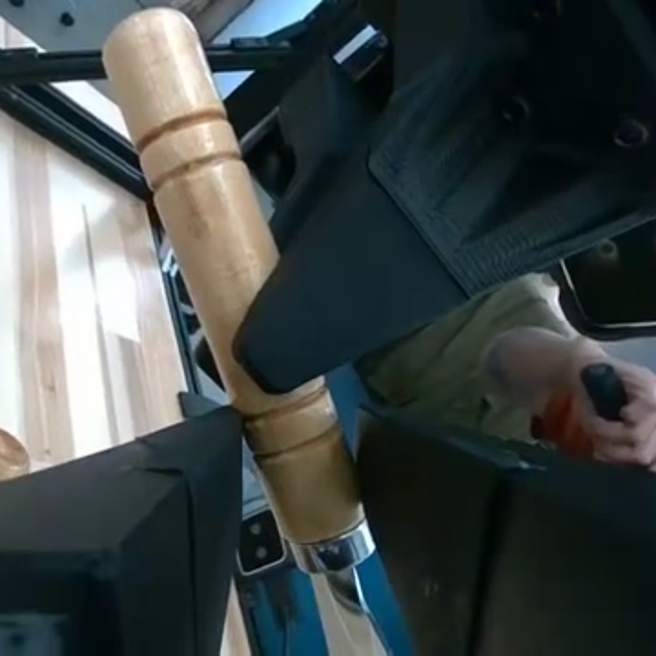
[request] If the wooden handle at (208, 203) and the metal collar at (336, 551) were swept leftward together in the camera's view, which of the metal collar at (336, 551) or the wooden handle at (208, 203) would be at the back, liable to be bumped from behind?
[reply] the metal collar
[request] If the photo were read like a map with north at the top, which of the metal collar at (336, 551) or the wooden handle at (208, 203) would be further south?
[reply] the metal collar
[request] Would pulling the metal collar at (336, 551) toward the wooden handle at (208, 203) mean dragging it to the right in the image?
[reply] no
